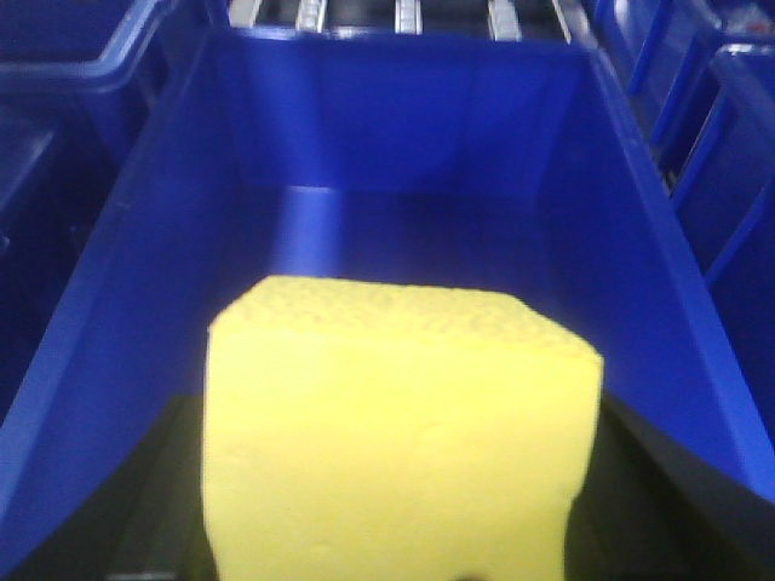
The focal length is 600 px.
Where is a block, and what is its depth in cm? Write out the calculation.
Pixel: (400, 437)
Opposite edges: (202, 427), (596, 427)
Size in the image = 596 − 202 = 394 px
Actual size ≈ 5.5 cm
Depth = focal length × actual size / size in the image = 600 × 5.5 / 394 = 8.4 cm
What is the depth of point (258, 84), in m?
0.542
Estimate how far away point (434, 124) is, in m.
0.567
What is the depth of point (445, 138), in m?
0.578
